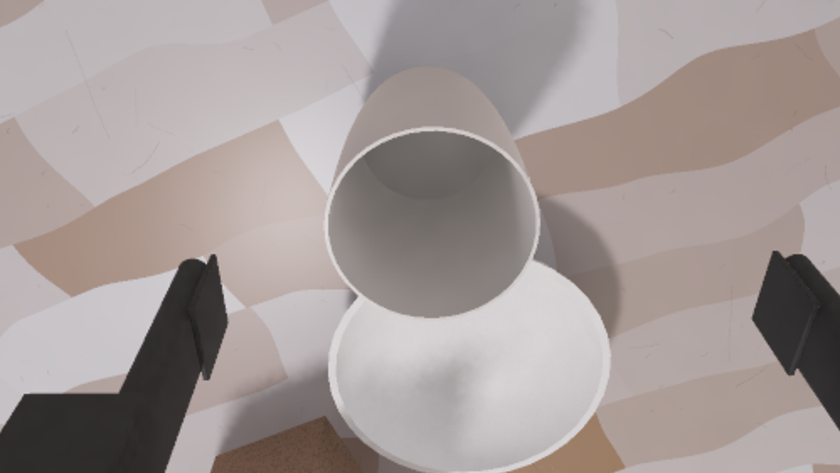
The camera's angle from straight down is 27 deg.
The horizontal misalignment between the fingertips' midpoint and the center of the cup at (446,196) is 2.3cm.
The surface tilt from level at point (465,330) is 0 deg.
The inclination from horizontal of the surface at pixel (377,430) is 66 deg.
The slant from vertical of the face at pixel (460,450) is 32 deg.
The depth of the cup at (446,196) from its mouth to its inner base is 7.5cm.
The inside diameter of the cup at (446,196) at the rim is 5.7cm.
